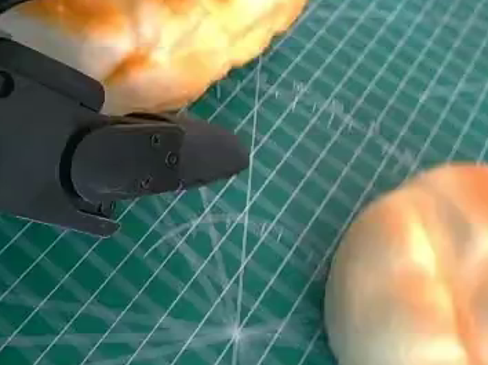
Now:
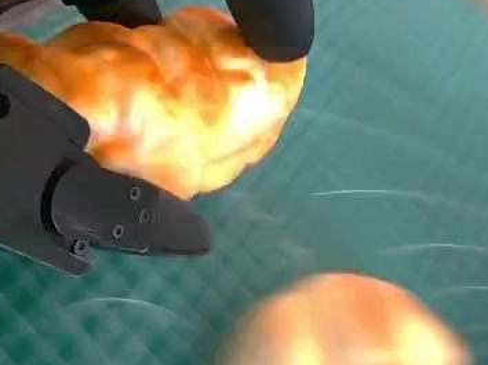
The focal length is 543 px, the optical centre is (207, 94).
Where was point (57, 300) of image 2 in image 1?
[163, 222]
